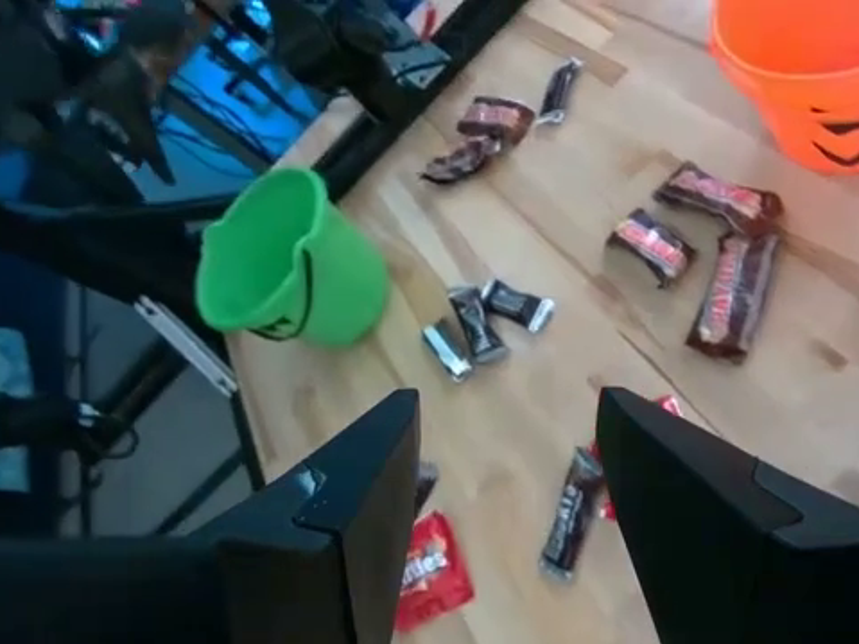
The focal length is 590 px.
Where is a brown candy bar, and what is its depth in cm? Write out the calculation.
Location: (745, 205)
Edges: (668, 180), (774, 220)
Size in the image = √((774 - 668)² + (220 - 180)²) = 113 px
Actual size ≈ 8.4 cm
Distance from the camera = focal length × actual size / size in the image = 590 × 8.4 / 113 = 43.9 cm
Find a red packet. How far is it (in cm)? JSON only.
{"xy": [438, 591], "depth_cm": 43.6}
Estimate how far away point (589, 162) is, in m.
0.524
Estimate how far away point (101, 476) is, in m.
2.467
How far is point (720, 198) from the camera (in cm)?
41.2
